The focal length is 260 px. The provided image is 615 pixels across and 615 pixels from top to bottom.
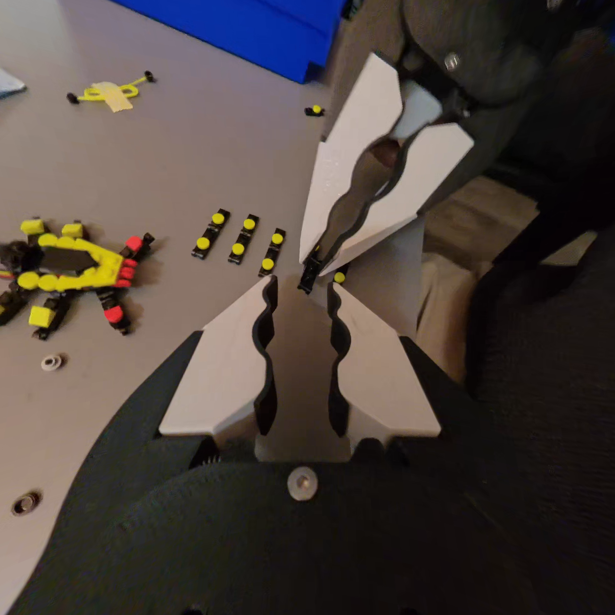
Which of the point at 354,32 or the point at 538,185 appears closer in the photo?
the point at 354,32

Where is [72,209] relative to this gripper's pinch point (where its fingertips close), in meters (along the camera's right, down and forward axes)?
(-0.154, -0.050, 0.016)

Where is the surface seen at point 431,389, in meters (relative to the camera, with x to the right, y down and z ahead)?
(0.036, 0.024, 0.074)

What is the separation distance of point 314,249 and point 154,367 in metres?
0.11

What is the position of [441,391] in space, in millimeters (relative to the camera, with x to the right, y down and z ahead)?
(38, 24, 73)

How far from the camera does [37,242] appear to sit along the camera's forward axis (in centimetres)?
14.7

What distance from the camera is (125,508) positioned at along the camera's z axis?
0.164 ft

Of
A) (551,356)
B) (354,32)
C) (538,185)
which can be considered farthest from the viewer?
(538,185)

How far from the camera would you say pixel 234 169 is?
0.720 feet

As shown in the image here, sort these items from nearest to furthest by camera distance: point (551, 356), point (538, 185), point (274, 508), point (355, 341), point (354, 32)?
point (274, 508) < point (355, 341) < point (354, 32) < point (551, 356) < point (538, 185)

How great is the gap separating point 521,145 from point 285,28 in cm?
25.5

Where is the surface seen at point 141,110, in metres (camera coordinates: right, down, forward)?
(-0.140, -0.166, 0.217)

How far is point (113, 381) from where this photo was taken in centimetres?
13.8

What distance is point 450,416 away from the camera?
0.219 ft

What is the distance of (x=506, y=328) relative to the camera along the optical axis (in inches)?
7.17

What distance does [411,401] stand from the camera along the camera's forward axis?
0.07 metres

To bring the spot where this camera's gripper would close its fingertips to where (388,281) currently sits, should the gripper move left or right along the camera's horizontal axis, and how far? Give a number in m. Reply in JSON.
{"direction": "right", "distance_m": 0.067}

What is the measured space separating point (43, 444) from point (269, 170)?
0.23 m

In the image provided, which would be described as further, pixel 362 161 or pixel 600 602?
pixel 362 161

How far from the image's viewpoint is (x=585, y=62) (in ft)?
0.65

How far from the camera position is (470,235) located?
55.37 inches

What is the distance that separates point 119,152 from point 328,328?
20.6 cm

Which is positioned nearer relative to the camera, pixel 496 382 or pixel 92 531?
pixel 92 531

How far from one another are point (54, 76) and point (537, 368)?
0.41 meters

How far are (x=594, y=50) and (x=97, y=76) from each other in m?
0.40

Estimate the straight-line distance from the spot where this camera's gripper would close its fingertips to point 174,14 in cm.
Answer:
33.1

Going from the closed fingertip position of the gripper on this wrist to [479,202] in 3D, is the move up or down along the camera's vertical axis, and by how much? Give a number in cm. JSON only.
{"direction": "up", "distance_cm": 61.8}
